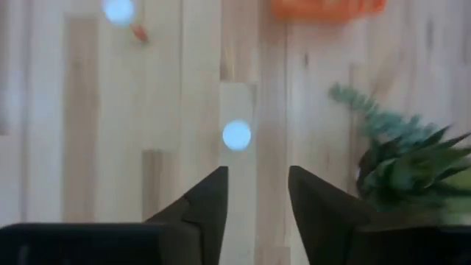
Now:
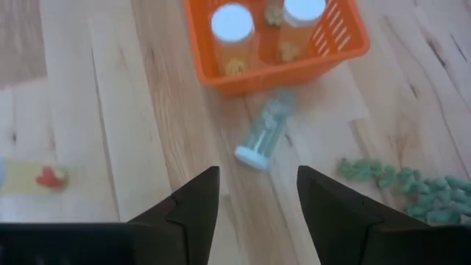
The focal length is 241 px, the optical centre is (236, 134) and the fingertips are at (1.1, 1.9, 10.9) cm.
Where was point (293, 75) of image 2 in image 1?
[328, 15]
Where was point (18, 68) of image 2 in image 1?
out of view
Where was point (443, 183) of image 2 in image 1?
[389, 113]
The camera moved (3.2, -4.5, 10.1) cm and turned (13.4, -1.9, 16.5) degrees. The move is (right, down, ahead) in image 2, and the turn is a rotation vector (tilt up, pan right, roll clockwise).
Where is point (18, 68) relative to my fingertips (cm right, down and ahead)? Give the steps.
In image 1: out of view, so can't triangulate
Depth by eye ≈ 21.9 cm
Right of the camera ≈ -20.1 cm
Down from the camera ≈ -6.1 cm
From the fingertips = (right, down, depth) - fingertips = (-20.1, -6.1, 21.9) - (1.1, 1.9, 10.9) = (-21.2, -8.0, 11.0) cm
Between the fingers? no
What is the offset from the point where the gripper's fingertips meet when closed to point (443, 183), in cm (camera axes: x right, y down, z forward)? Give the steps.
In image 1: (389, 113)
Lens distortion: small
With the camera's turn undone = (389, 113) rotated by (-13.4, 1.9, -16.5) degrees = (394, 125)
Parallax in y = 125 - 183 = -58 px
Pixels from centre = 125 - 134 = -9 px
Depth = (focal length * move down - pixels from centre * move ahead) / parallax = (241 * (-4.5) - (-9) * 10.1) / (-58) = (-1084.5 - (-90.9)) / (-58) = -993.6 / (-58) = 17.1 cm
Right of the camera ≈ 14.9 cm
Down from the camera ≈ 3.6 cm
From the fingertips = (right, down, depth) - fingertips = (14.9, 3.6, 17.1) - (1.1, 1.9, 10.9) = (13.8, 1.7, 6.2) cm
Between the fingers? no
